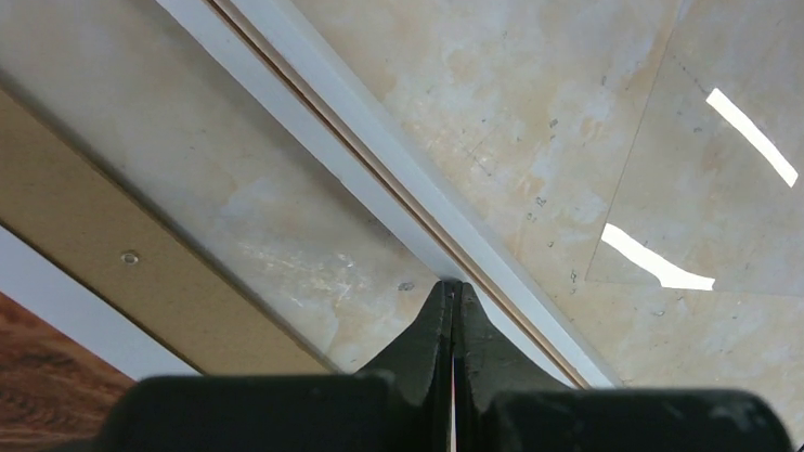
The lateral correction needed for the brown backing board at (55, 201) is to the left.
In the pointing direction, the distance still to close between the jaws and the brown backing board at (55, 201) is 8 mm.
